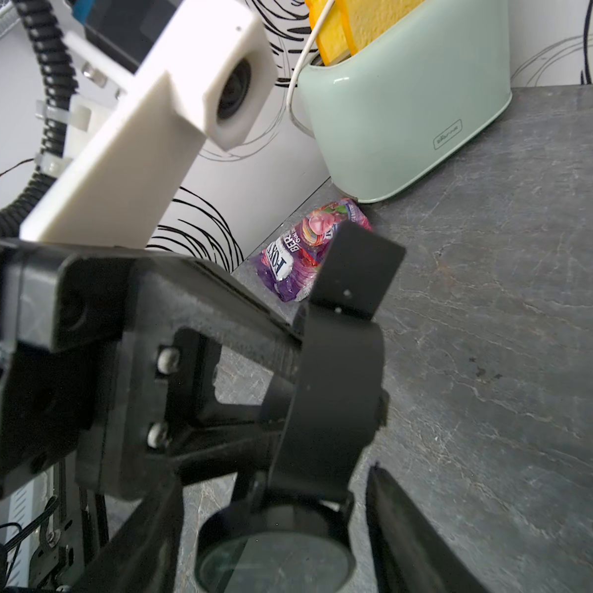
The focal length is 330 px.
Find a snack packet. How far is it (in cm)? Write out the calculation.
Position in the image: (287, 262)
Opposite edges: (268, 287), (359, 208)
Size in the image = sqrt((359 - 268)^2 + (287 - 208)^2) = 121 px
True size: about 14.0 cm
Distance = focal length * true size / size in the image = 330 * 14.0 / 121 = 38.2 cm
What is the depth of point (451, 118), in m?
0.38
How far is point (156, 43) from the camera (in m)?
0.09
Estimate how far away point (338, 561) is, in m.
0.08
